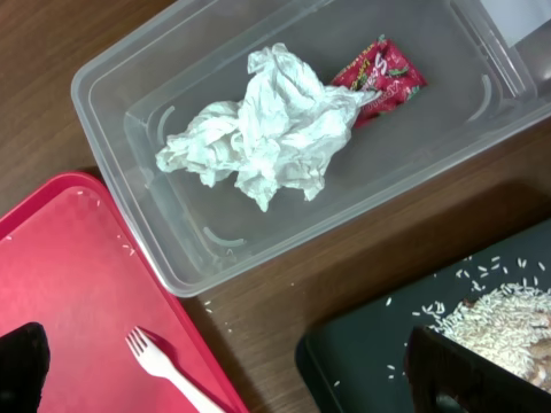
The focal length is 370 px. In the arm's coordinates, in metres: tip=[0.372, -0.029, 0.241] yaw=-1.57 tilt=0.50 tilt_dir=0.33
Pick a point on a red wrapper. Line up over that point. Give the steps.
Red wrapper: at (381, 70)
Spot straight below the gripper: (271, 262)
Error right in the picture ≈ 0.088 m
Error up in the picture ≈ 0.157 m
Picture right, in the arm's axes = (cos(yaw), sin(yaw)) = (cos(-1.57), sin(-1.57)) = (0.001, -1.000)
Picture up, in the arm's axes = (-sin(yaw), cos(yaw)) = (1.000, 0.001)
Move = error right × picture right + error up × picture up = 0.088 × (0.001, -1.000) + 0.157 × (1.000, 0.001) = (0.157, -0.088) m
Goal = tip + move = (0.372, -0.029) + (0.157, -0.088) = (0.529, -0.117) m
Length of the move = √(0.157² + (-0.088)²) = 0.180 m
Lined up to begin with (within 0.02 m)? 0.180 ≥ 0.02, so no
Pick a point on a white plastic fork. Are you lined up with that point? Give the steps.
White plastic fork: at (154, 360)
Spot straight below the gripper: (271, 262)
Error right in the picture ≈ -0.114 m
Error up in the picture ≈ -0.103 m
Picture right, in the arm's axes = (cos(yaw), sin(yaw)) = (cos(-1.57), sin(-1.57)) = (0.001, -1.000)
Picture up, in the arm's axes = (-sin(yaw), cos(yaw)) = (1.000, 0.001)
Move = error right × picture right + error up × picture up = -0.114 × (0.001, -1.000) + (-0.103) × (1.000, 0.001) = (-0.103, 0.114) m
Goal = tip + move = (0.372, -0.029) + (-0.103, 0.114) = (0.269, 0.085) m
Length of the move = √((-0.103)² + 0.114²) = 0.154 m
Lined up (within 0.02 m)? 0.154 ≥ 0.02, so no
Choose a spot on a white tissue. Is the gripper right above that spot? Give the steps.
White tissue: at (269, 137)
Spot straight below the gripper: (271, 262)
Error right in the picture ≈ -0.004 m
Error up in the picture ≈ 0.100 m
Picture right, in the arm's axes = (cos(yaw), sin(yaw)) = (cos(-1.57), sin(-1.57)) = (0.001, -1.000)
Picture up, in the arm's axes = (-sin(yaw), cos(yaw)) = (1.000, 0.001)
Move = error right × picture right + error up × picture up = -0.004 × (0.001, -1.000) + 0.100 × (1.000, 0.001) = (0.100, 0.004) m
Goal = tip + move = (0.372, -0.029) + (0.100, 0.004) = (0.472, -0.025) m
Length of the move = √(0.100² + 0.004²) = 0.100 m
Lined up (within 0.02 m)? 0.100 ≥ 0.02, so no
